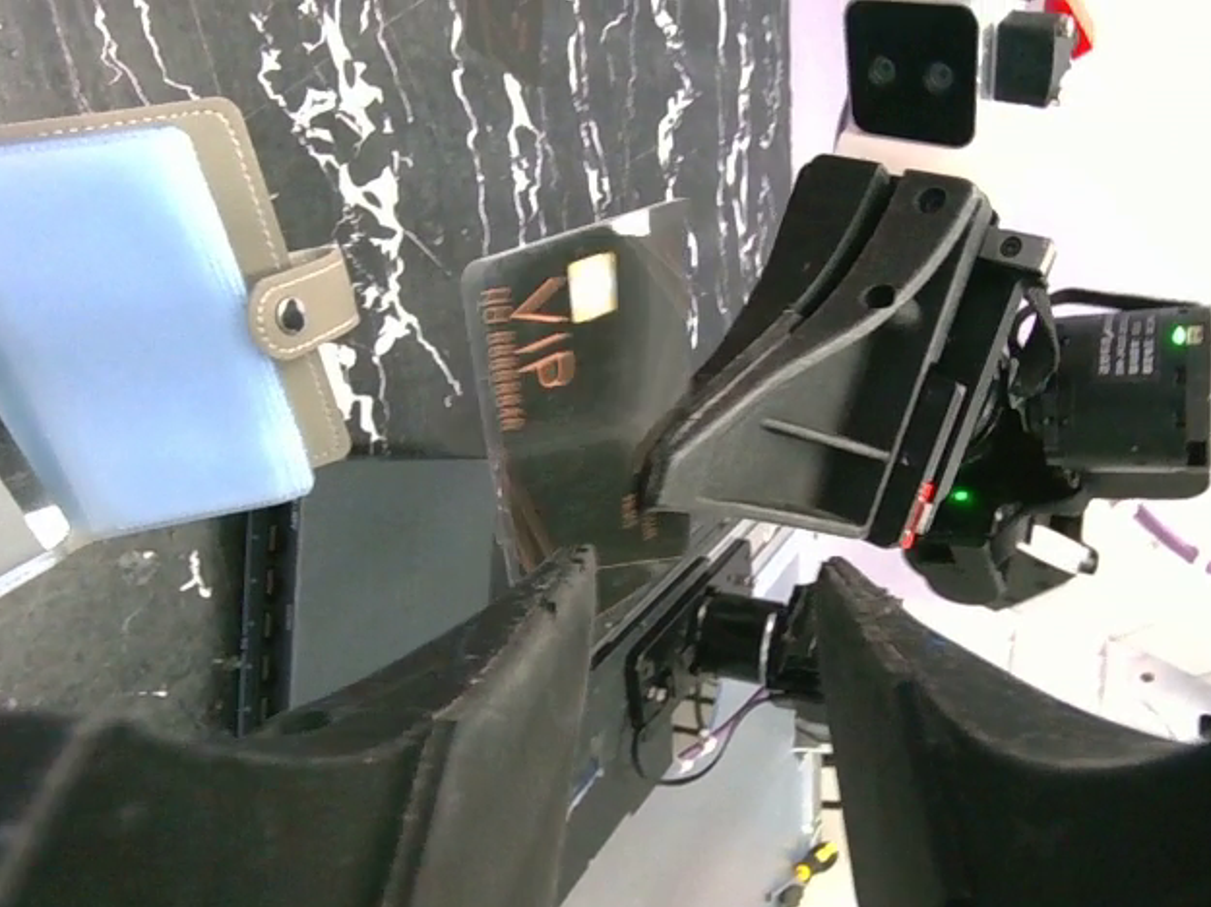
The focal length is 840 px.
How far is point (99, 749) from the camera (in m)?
0.033
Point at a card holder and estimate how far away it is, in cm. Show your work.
Position in the image: (138, 318)
Opposite edges: (109, 115), (163, 524)
Span in pixels = √((163 - 109)² + (524 - 115)²) = 413 px
Actual span ≈ 10.0 cm
Distance from the camera = focal length × actual span / span in pixels = 840 × 10.0 / 413 = 20.3 cm
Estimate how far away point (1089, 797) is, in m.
0.044
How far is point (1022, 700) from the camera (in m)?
0.081
